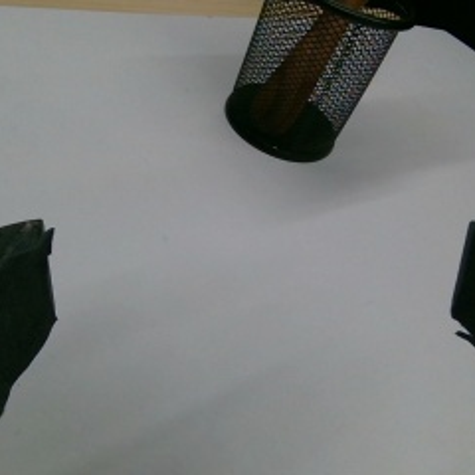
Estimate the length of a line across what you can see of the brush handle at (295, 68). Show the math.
Actual span ≈ 2.2 cm
Edges: (283, 61), (315, 82)
Span in the image = √((315 - 283)² + (82 - 61)²) = 38 px
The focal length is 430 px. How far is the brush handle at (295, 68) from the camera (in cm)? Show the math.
Distance = focal length × actual span / span in the image = 430 × 2.2 / 38 = 24.9 cm
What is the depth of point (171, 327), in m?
0.182
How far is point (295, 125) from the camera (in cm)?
26.9
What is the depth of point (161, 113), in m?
0.277
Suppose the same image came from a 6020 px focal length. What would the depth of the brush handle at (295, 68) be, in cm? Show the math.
Distance = focal length × actual span / span in the image = 6020 × 2.2 / 38 = 348.5 cm
